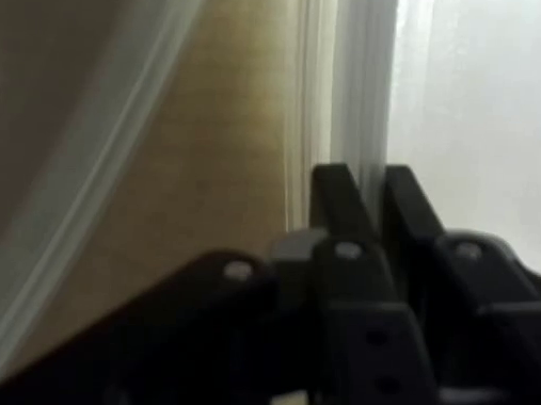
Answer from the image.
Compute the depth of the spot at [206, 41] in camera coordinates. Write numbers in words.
Twenty-seven centimetres.

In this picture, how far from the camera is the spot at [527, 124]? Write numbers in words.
Twenty-four centimetres.

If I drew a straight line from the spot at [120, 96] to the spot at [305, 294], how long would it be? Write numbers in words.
Fifteen centimetres.

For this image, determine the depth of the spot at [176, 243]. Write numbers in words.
Twenty-eight centimetres.

